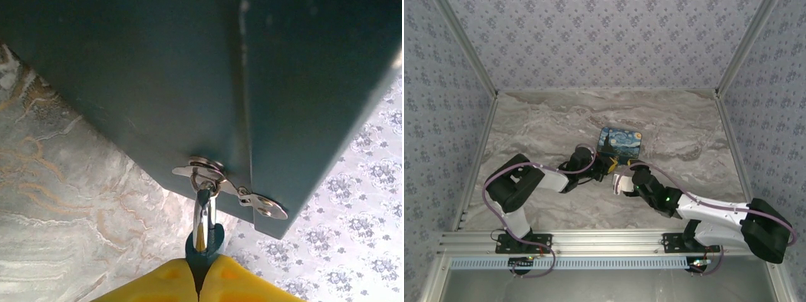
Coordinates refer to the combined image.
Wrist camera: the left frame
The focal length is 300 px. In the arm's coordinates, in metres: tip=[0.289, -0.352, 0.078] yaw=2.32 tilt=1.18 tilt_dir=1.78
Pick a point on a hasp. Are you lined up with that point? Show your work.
Hasp: at (208, 169)
Going straight down, the gripper lands at: (46, 203)
Gap right in the picture: about 0.027 m
Gap up in the picture: about 0.017 m
Picture right, in the arm's axes = (cos(yaw), sin(yaw)) = (cos(2.32), sin(2.32)) = (-0.681, 0.732)
Picture up, in the arm's axes = (-sin(yaw), cos(yaw)) = (-0.732, -0.681)
Move = gap right * picture right + gap up * picture up = 0.027 * (-0.681, 0.732) + 0.017 * (-0.732, -0.681) = (-0.031, 0.008) m
Target = tip + move = (0.289, -0.352) + (-0.031, 0.008) = (0.258, -0.344) m
Length of the move = sqrt((-0.031)^2 + 0.008^2) = 0.032 m
Lined up (within 0.02 m)? 0.032 >= 0.02, so no
